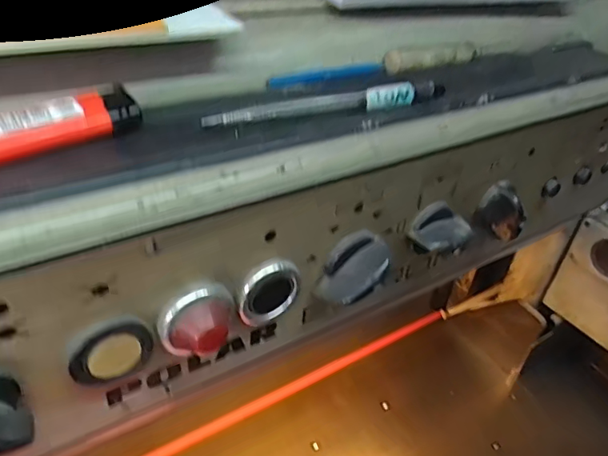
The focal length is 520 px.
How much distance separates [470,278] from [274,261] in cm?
71.3

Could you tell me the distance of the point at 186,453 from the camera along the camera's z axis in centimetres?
61.1

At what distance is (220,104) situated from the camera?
0.258 m

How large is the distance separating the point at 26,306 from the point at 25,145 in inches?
2.42

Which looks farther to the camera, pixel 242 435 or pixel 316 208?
pixel 242 435

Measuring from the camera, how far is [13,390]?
19.6 centimetres

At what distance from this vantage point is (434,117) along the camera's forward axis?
0.917ft

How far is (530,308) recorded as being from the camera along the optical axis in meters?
0.724

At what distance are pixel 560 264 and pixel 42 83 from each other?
0.680 meters

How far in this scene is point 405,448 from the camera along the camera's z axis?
2.173 ft

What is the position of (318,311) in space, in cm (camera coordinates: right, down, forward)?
(0.8, 4.6, 28.6)

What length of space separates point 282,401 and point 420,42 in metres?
0.503

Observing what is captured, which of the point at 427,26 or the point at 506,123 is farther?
the point at 427,26

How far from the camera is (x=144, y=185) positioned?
197 millimetres

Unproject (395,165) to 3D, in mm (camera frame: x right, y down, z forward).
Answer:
(46, -32, 263)

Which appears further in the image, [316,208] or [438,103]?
[438,103]

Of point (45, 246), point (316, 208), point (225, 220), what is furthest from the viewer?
point (316, 208)

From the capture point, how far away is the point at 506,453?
666 mm

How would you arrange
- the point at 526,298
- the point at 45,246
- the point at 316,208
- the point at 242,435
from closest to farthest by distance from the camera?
1. the point at 45,246
2. the point at 316,208
3. the point at 242,435
4. the point at 526,298

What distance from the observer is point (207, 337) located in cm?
22.2

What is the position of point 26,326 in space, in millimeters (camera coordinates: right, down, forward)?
(-100, 35, 189)

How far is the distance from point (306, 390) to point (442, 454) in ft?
0.624

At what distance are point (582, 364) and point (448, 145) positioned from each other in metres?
0.729
